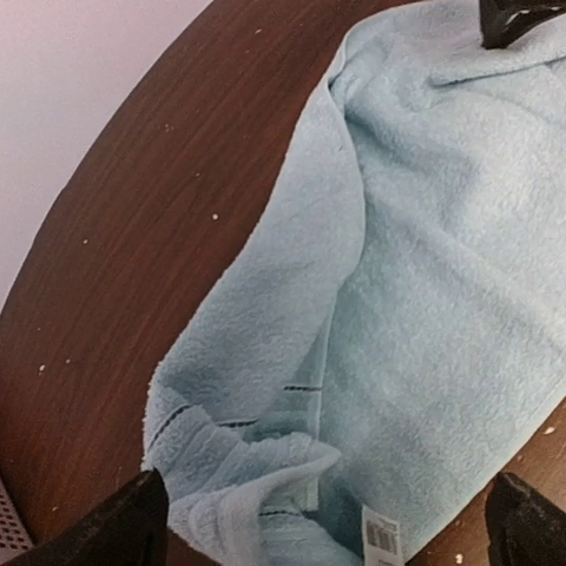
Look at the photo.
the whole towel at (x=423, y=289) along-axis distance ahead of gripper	12 cm
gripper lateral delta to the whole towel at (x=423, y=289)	Right: 5 cm
